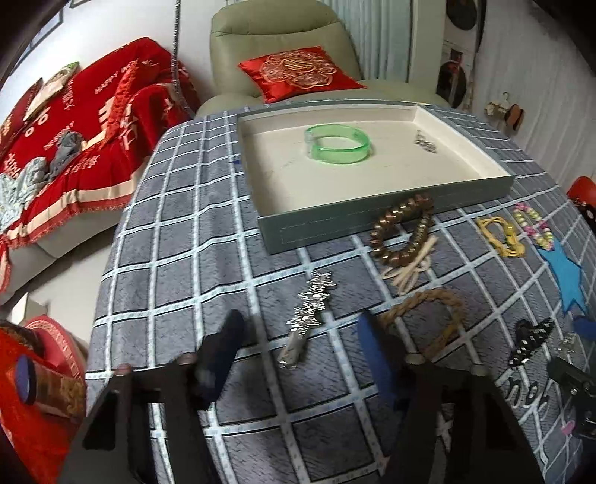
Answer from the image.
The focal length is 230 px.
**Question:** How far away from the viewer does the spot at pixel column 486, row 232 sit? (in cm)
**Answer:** 15.2 centimeters from the camera.

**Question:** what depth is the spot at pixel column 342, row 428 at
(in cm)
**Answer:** I'd say 9.0 centimeters.

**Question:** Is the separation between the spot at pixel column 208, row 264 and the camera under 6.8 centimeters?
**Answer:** No

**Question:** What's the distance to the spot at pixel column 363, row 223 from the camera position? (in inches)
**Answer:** Somewhere near 6.1 inches.

